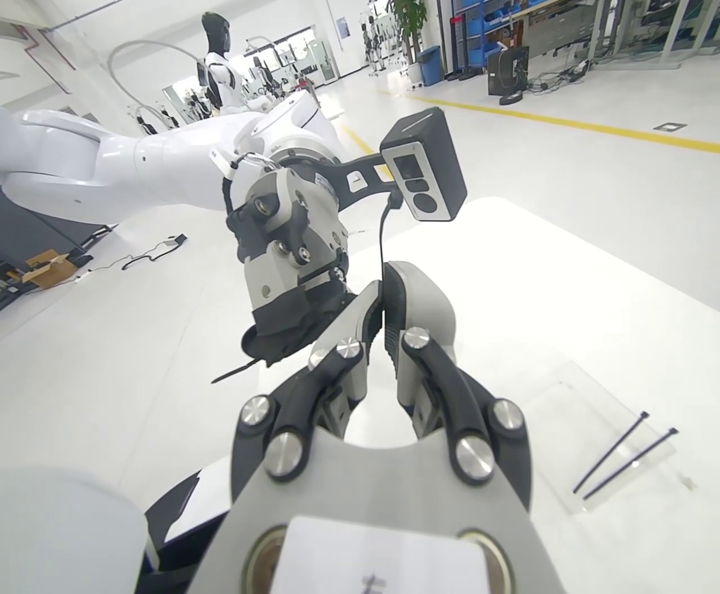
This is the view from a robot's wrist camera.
Input: Give me the direct distance from point x=542, y=197 to point x=201, y=397. [inches]
Output: 91.1 inches
Input: Order point x=336, y=189 and point x=542, y=197 by distance to the camera: which is closest?
Output: point x=336, y=189
Input: how far is it point x=185, y=457 to point x=450, y=562
[inches]
Output: 63.1 inches
Input: More than 18 inches between the camera and point x=185, y=457?
Output: yes
Input: Hey, which is nearer the camera, point x=450, y=562 or point x=637, y=169?
Output: point x=450, y=562
Input: How far from the camera would you say point x=85, y=174 is in inches?
Output: 11.3 inches
Input: In this picture, how far from the camera is point x=201, y=397 in inches?
Output: 52.8 inches
